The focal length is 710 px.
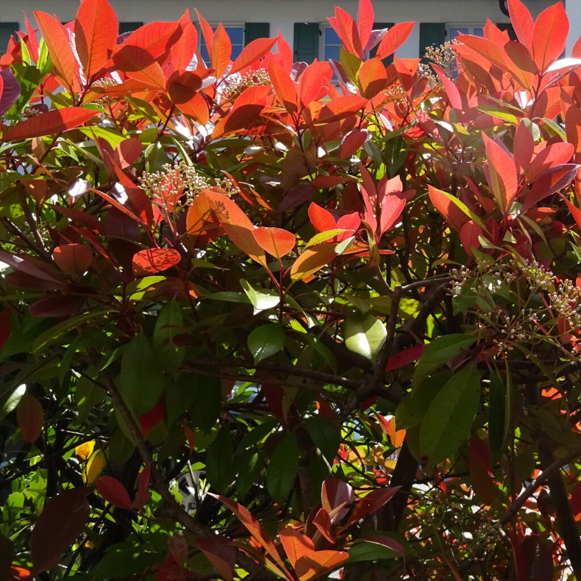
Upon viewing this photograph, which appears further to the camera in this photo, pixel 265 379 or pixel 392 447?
pixel 392 447

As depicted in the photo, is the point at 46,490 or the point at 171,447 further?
the point at 46,490

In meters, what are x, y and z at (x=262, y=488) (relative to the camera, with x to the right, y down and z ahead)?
(-0.05, 0.34, 1.21)

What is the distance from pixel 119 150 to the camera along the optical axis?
0.72m

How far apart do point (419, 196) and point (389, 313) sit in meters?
0.22

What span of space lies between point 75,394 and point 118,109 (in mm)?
421

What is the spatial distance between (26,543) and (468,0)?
16533 mm

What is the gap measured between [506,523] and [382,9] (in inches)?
661

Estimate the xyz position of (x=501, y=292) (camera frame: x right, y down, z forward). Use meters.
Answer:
(0.19, 0.00, 0.64)

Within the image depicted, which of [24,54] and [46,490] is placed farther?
[46,490]

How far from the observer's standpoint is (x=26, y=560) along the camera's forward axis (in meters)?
1.21

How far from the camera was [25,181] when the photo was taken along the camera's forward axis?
766 millimetres

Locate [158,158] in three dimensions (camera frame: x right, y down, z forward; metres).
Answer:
(-0.15, -0.15, 0.79)

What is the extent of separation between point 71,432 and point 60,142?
2.19 ft

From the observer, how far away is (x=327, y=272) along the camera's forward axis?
2.76 feet

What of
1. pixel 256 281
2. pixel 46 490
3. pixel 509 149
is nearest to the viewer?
pixel 256 281

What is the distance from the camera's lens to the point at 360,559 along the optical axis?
647 mm

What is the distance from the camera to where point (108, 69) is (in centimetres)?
75

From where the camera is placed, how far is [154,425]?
888 mm

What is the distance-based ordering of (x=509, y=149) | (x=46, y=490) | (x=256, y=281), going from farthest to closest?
(x=46, y=490) > (x=509, y=149) > (x=256, y=281)

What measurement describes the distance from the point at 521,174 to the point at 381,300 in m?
0.19

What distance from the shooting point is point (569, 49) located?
13.5m

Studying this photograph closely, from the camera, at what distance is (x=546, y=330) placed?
28.7 inches
